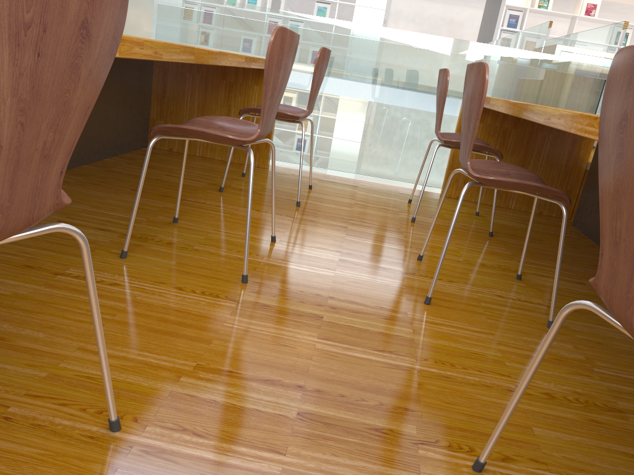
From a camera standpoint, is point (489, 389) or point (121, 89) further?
point (121, 89)

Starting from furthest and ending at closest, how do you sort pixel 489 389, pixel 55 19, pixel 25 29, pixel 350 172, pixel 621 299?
pixel 350 172, pixel 489 389, pixel 621 299, pixel 55 19, pixel 25 29

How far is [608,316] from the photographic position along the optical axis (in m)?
0.72

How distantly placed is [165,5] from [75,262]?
2.10 m

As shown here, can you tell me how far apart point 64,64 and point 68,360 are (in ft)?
2.22

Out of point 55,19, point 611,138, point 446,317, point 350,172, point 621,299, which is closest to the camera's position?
point 55,19

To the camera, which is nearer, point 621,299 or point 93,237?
point 621,299

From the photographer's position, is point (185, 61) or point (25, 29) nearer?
point (25, 29)

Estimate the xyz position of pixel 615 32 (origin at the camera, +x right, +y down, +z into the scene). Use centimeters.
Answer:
(168, -116, 309)

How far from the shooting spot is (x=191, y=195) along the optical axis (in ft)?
7.75

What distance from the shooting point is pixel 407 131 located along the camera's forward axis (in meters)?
3.22

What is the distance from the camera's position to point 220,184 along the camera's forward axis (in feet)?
8.65

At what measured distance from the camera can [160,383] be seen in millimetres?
1030

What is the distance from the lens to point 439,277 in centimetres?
187

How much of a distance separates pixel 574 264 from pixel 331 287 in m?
1.24

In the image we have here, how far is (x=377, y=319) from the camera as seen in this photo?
4.79 ft

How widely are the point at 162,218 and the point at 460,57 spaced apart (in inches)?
78.4

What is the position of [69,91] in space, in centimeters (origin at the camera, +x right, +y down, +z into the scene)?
(-27, -16, 60)

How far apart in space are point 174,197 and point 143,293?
97 centimetres

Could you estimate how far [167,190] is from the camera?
2.38 metres

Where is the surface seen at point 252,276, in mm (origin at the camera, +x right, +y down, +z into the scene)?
(-188, 113, 1607)

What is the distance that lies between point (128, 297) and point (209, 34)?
86.5 inches

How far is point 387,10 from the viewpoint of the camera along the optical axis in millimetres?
10455
